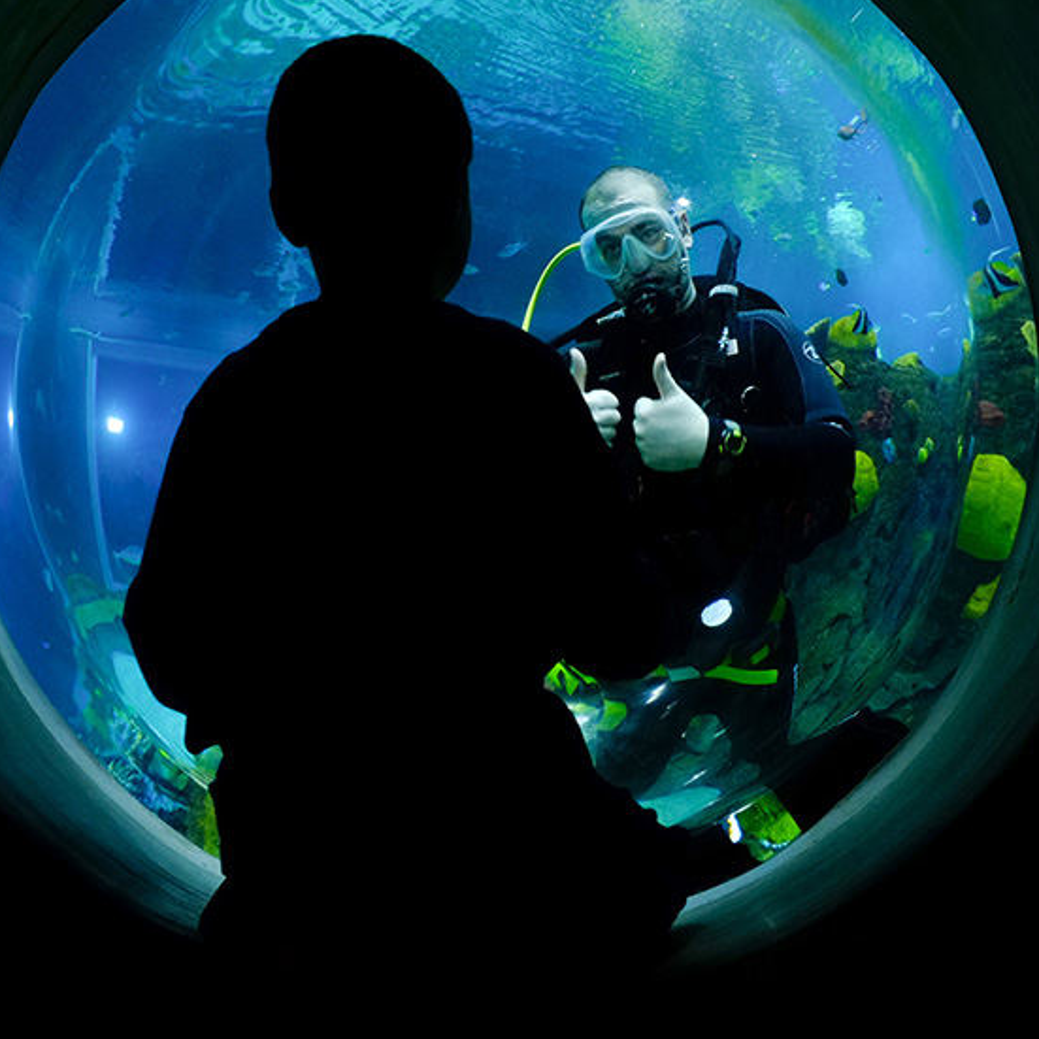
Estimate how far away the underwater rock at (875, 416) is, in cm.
373.8
